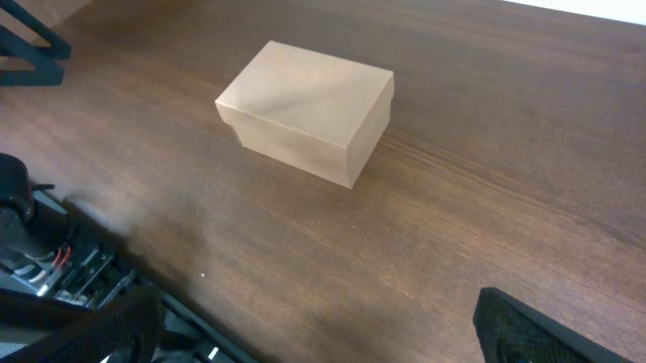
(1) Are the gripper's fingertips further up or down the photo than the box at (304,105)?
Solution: Down
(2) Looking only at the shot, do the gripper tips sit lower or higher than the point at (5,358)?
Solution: Higher
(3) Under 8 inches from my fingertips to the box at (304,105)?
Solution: No
